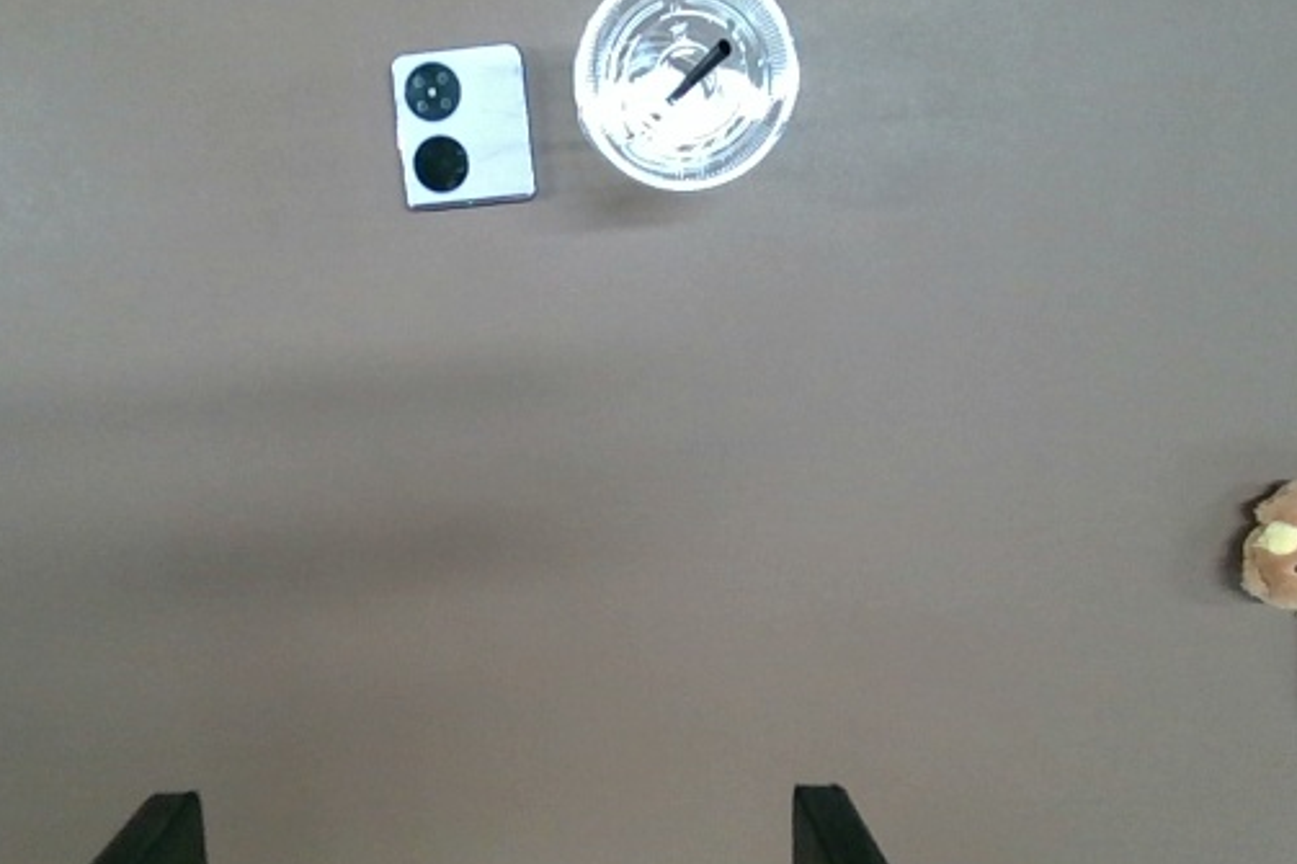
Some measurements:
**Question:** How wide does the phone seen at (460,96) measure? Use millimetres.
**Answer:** 74

